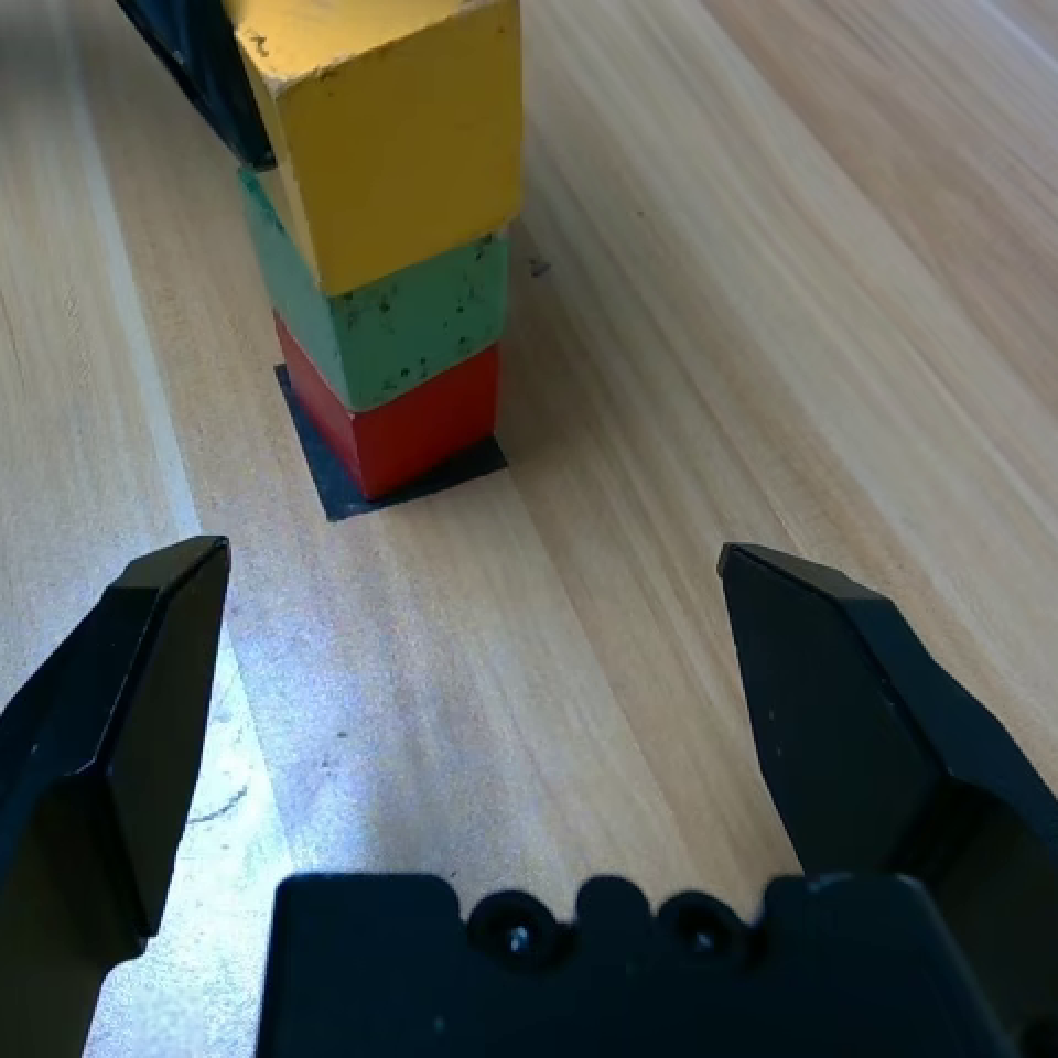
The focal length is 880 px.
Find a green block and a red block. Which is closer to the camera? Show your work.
Green block: at (402, 329), depth ≈ 18.0 cm
Red block: at (393, 441), depth ≈ 20.9 cm
Comparison: 18.0 < 20.9
Closer to the camera: green block
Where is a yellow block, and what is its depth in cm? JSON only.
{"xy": [386, 98], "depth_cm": 13.6}
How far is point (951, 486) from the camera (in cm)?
20.9
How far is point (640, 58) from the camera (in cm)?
29.7
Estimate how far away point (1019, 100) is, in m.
0.270
